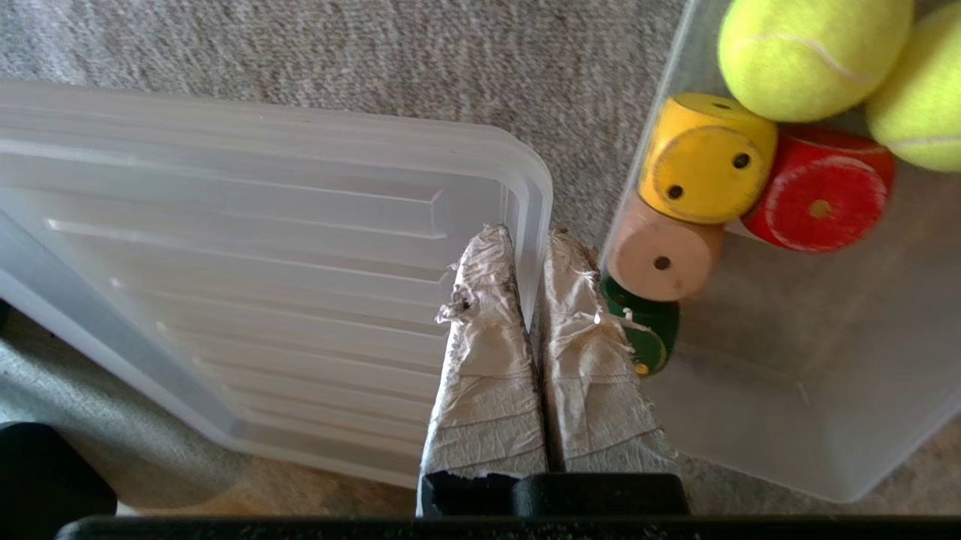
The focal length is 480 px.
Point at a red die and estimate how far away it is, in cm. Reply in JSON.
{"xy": [819, 207], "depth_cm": 22.0}
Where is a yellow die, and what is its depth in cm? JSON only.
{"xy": [712, 147], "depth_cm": 21.9}
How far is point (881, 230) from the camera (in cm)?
25.7
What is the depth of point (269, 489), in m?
0.625
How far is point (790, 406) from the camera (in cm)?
31.2
